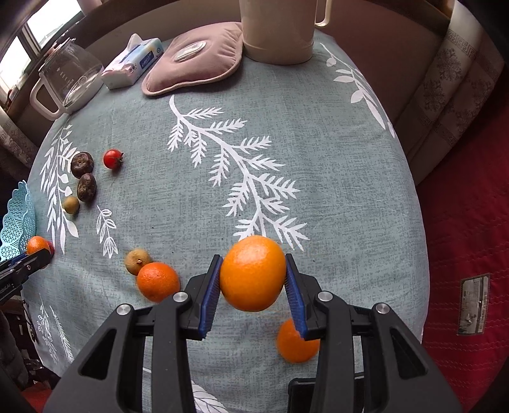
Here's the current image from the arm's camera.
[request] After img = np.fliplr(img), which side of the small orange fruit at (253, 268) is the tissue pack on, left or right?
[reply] right
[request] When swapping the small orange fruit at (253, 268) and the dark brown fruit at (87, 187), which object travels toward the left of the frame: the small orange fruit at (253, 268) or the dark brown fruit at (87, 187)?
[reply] the small orange fruit
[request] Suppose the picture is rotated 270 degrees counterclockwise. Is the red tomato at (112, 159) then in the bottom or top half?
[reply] top
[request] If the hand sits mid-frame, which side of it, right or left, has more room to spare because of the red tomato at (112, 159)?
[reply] right
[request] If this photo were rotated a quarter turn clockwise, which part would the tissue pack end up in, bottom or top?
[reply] top
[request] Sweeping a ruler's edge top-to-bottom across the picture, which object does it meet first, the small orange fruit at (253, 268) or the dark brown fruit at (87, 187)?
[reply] the dark brown fruit
